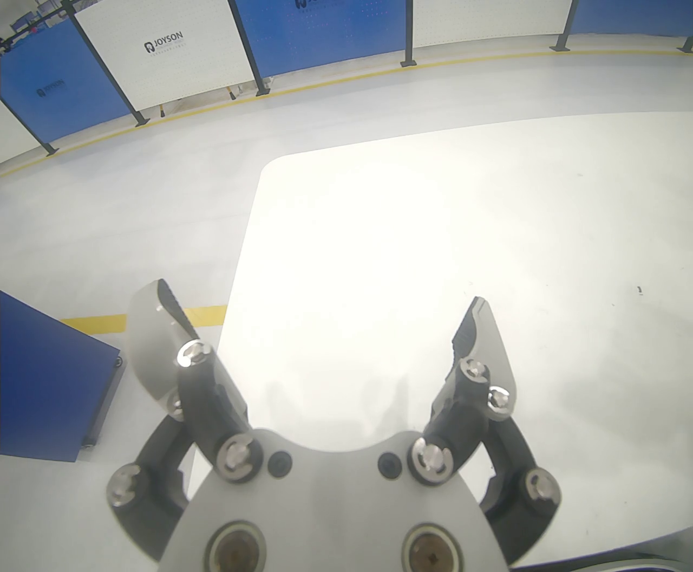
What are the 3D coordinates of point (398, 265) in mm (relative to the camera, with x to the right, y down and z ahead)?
(79, -26, 330)

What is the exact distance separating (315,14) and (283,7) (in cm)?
27.0

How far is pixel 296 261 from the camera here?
36.1 cm

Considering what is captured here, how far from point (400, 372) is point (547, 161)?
1.372 ft

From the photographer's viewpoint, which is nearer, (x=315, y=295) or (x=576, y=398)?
(x=576, y=398)

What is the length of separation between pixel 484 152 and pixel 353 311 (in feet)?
1.213

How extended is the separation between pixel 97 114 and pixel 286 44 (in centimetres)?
229.6

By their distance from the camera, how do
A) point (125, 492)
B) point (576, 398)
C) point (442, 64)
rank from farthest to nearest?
point (442, 64) > point (576, 398) > point (125, 492)

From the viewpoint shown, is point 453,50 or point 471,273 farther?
point 453,50

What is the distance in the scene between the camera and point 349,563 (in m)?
0.047

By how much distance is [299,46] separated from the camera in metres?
2.338

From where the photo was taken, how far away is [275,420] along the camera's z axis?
247mm

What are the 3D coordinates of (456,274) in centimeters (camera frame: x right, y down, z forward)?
(14.3, -1.3, 30.8)

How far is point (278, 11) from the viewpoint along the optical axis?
2053 millimetres

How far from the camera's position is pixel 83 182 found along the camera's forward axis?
2.272 metres

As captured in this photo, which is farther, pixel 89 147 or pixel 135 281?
pixel 89 147

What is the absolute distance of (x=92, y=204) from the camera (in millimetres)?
1985

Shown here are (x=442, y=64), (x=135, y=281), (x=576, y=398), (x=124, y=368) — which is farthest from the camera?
(x=442, y=64)

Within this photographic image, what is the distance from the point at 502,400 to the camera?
0.079 meters

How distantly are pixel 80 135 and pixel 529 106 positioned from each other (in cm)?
470.4

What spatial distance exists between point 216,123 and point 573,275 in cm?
303.1

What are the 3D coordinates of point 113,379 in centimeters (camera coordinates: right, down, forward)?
(-92.7, 39.3, 103.2)

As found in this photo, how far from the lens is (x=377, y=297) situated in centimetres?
30.8
